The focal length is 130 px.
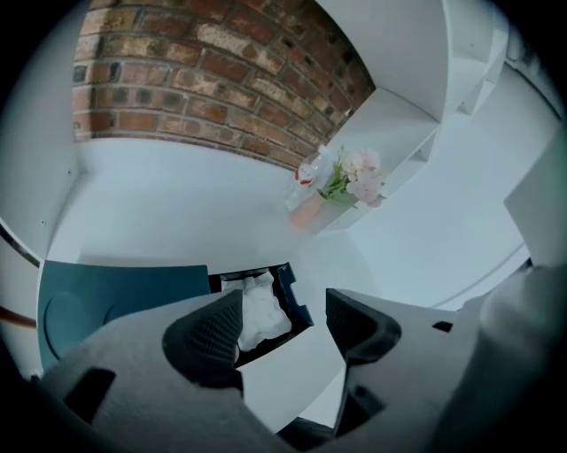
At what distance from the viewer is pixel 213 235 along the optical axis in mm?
252

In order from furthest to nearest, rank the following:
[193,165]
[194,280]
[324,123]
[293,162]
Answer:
[293,162], [324,123], [193,165], [194,280]

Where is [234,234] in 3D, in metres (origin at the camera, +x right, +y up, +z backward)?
(-0.111, -0.017, -0.283)

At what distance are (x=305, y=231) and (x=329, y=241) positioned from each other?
12.4 centimetres

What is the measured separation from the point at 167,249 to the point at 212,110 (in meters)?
0.344

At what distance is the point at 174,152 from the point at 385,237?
2.707ft

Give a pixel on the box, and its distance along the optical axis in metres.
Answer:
(293, 301), 0.234 metres

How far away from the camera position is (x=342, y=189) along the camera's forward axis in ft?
0.952

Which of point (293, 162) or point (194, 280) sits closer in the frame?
point (194, 280)

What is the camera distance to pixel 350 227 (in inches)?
26.11

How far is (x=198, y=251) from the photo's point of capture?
21.9cm

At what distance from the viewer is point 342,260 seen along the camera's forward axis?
1.586 ft

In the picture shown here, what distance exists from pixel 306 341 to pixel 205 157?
1.614ft

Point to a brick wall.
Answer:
(203,79)

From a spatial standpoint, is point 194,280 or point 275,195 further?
point 275,195

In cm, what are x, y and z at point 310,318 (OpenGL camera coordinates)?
(4.5, -16.4, -21.0)

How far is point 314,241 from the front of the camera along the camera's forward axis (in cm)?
43.9

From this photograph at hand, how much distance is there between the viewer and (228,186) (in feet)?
1.067

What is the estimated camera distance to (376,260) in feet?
1.858
